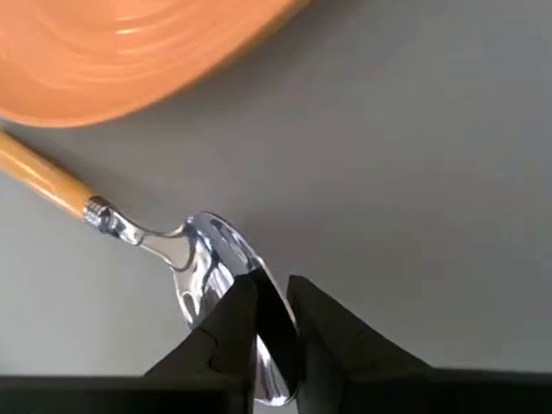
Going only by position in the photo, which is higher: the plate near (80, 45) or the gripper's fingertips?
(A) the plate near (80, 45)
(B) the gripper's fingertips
A
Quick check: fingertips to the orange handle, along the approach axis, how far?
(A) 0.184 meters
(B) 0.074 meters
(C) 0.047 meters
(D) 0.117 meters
B
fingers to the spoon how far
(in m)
0.020 meters
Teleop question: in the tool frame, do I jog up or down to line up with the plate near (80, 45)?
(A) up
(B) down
A
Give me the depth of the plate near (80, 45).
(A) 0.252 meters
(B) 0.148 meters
B
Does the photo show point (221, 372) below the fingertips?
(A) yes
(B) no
A
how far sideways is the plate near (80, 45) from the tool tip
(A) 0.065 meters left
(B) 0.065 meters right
A
